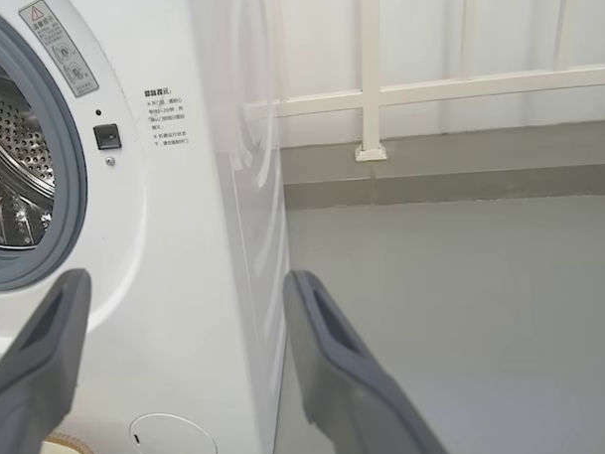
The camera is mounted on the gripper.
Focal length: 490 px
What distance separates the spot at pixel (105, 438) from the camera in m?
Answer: The camera is 0.546 m from the spot at pixel (105, 438).
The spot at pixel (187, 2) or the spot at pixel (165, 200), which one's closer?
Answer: The spot at pixel (187, 2) is closer to the camera.
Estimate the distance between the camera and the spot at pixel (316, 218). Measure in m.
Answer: 1.166 m or so.
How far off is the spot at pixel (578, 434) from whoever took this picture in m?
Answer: Estimated at 0.660 m.
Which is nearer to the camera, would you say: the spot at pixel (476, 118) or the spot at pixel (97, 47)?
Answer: The spot at pixel (97, 47) is in front.
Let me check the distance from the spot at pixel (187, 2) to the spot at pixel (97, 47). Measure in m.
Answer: 0.080 m or so.
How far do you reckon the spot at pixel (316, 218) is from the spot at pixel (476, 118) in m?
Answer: It's about 0.473 m.
